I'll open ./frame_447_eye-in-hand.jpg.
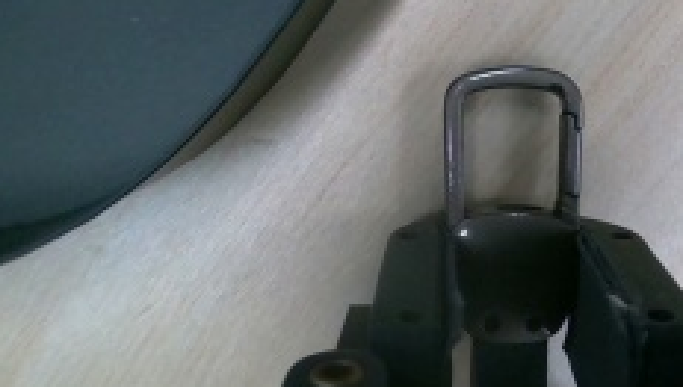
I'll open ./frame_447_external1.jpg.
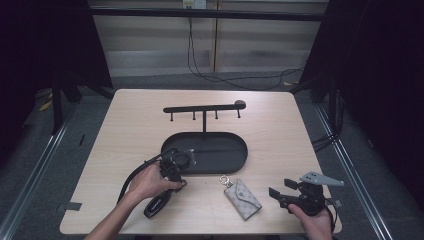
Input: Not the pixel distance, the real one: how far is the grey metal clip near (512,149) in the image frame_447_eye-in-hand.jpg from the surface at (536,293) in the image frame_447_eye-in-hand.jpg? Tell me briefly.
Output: 24 millimeters
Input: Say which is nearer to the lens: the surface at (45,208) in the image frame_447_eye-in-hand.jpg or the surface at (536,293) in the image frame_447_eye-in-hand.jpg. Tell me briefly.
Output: The surface at (536,293) in the image frame_447_eye-in-hand.jpg, it seems.
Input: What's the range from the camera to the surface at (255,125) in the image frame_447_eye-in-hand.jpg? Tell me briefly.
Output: About 106 millimeters from the camera.
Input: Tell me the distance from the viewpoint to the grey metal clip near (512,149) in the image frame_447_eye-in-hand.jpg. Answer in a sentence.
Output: It's 97 millimeters away.
